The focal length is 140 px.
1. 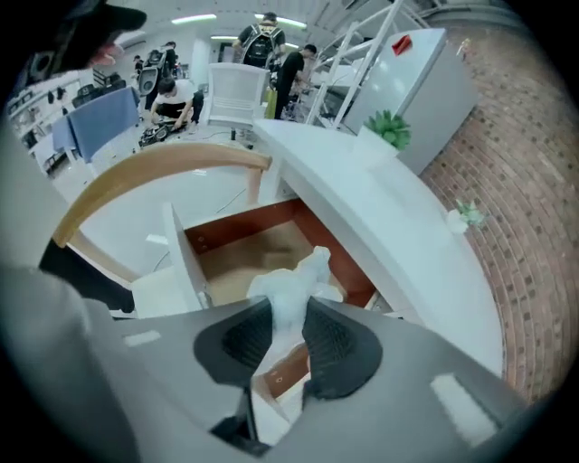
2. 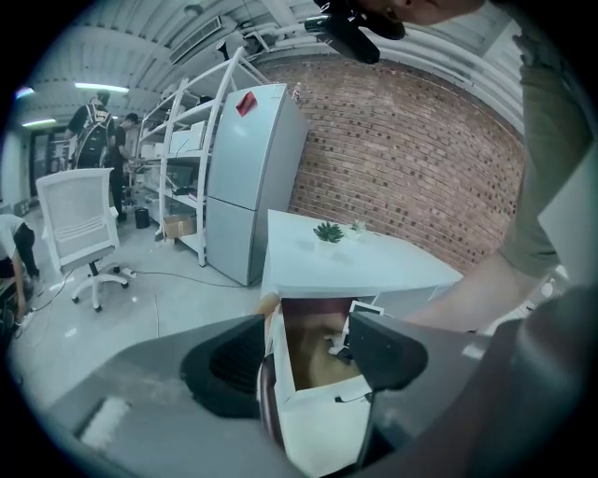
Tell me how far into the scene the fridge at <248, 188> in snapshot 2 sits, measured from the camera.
0.829 m
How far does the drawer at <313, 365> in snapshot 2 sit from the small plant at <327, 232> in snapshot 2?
0.348 m
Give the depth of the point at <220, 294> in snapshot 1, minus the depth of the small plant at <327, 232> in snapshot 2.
-0.089 m
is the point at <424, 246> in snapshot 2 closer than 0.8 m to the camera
no
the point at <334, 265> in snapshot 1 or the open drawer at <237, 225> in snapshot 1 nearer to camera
the open drawer at <237, 225> in snapshot 1
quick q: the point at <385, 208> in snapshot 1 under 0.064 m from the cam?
no
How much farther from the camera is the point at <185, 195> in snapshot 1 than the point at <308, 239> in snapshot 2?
0.434 m
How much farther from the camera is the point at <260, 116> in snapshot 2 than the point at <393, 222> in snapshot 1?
0.549 m
